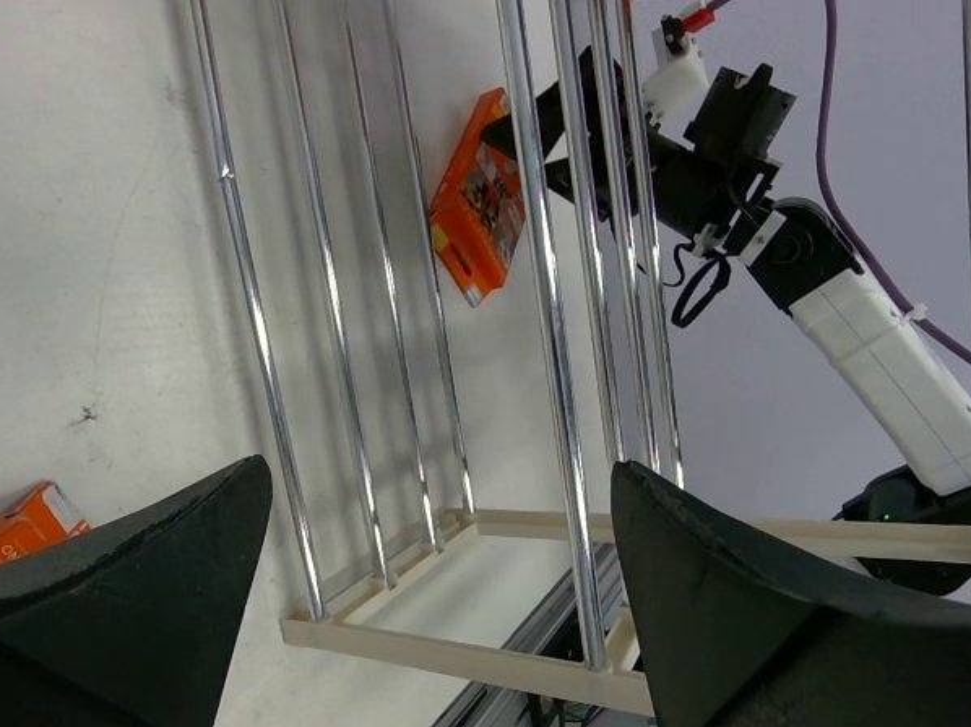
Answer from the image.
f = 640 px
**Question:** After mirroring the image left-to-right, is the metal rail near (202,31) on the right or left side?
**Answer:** right

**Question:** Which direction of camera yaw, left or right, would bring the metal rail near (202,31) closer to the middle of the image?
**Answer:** left

